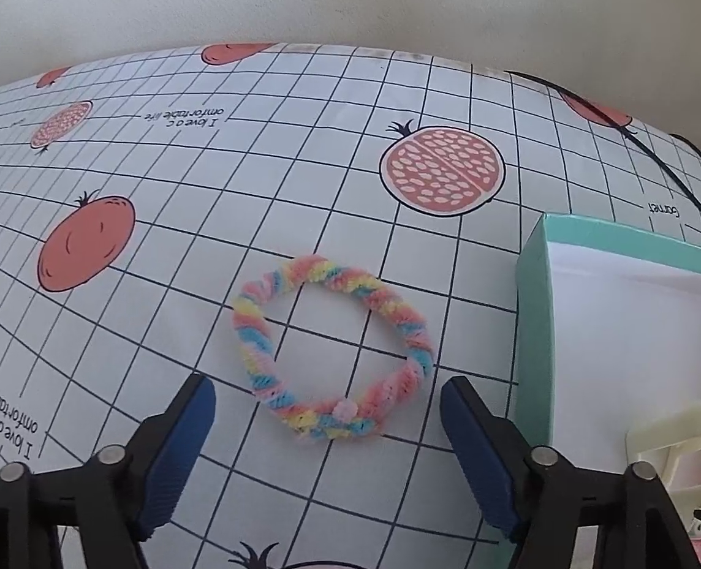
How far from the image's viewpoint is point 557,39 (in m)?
0.247

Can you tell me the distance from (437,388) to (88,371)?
0.479 feet

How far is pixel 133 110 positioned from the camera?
0.766 feet

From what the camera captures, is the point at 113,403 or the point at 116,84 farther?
the point at 116,84

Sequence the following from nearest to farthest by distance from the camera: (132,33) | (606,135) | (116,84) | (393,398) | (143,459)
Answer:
(143,459), (393,398), (606,135), (116,84), (132,33)

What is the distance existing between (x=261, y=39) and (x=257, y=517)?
41.6 centimetres

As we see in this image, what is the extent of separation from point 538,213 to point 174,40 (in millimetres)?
437

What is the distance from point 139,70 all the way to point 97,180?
0.158m

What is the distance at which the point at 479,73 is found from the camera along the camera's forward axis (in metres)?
0.230

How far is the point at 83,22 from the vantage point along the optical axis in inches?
12.86

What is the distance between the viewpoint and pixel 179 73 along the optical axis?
255 mm

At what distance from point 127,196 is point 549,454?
0.225 meters

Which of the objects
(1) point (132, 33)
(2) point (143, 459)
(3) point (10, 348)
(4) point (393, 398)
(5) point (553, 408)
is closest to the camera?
(2) point (143, 459)

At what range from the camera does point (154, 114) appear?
226mm

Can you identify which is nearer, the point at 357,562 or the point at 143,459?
the point at 143,459

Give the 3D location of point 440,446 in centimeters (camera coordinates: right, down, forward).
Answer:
(3.2, 5.6, 11.9)

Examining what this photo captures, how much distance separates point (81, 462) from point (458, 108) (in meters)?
0.274

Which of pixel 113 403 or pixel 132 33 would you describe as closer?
pixel 113 403

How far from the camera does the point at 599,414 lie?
0.116 metres

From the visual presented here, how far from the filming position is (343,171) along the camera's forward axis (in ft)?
0.602

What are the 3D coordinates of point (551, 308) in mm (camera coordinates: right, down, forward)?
(64, 8, 108)

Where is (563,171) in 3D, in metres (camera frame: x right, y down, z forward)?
(0.121, -0.062, 0.182)

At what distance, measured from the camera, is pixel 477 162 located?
18.5cm
